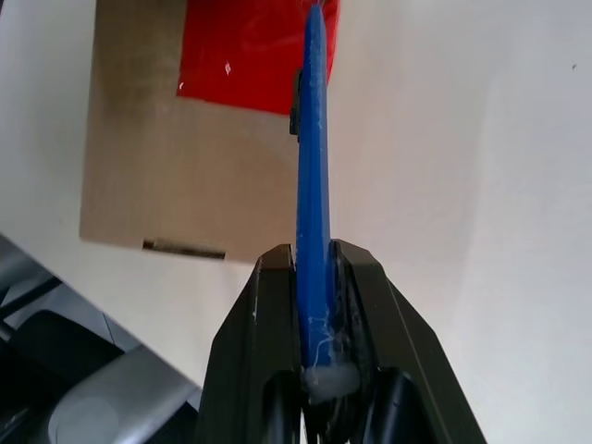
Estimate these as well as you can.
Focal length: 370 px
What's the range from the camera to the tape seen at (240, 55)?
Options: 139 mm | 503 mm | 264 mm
139 mm
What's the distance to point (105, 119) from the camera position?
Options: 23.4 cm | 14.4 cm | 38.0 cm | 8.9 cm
14.4 cm
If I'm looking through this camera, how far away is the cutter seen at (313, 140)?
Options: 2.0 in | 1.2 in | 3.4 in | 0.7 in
3.4 in
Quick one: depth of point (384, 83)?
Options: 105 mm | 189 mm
189 mm
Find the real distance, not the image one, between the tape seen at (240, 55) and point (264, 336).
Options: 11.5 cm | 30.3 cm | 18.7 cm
11.5 cm
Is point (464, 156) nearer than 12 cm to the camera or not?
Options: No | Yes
No
